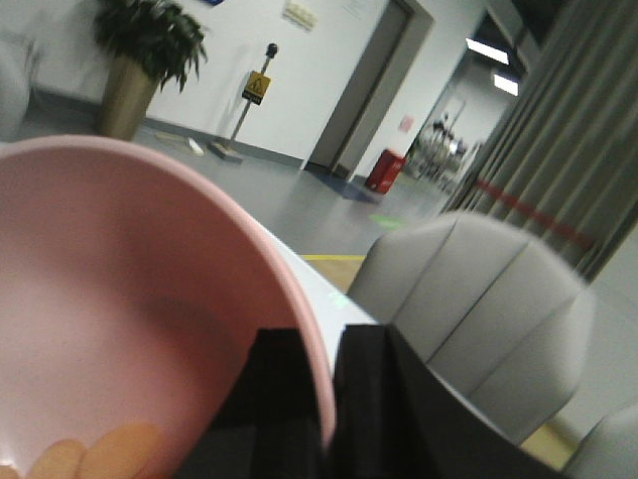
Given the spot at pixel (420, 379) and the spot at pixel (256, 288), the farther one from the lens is the spot at pixel (256, 288).
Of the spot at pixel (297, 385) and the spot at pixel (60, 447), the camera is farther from the spot at pixel (60, 447).
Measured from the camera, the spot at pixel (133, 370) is 6.1 in away.
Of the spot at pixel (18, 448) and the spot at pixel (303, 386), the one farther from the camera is the spot at pixel (18, 448).
